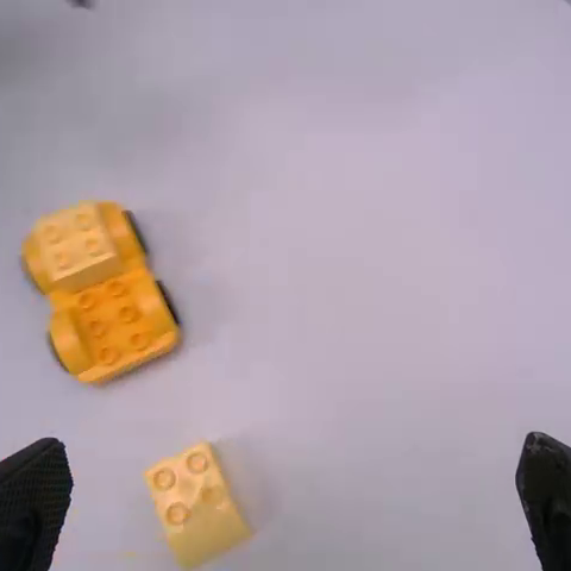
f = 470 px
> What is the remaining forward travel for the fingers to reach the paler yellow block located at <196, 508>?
0.07 m ahead.
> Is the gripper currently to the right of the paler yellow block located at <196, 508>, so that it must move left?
yep
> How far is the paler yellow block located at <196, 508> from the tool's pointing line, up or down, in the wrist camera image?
About 0.10 m down.
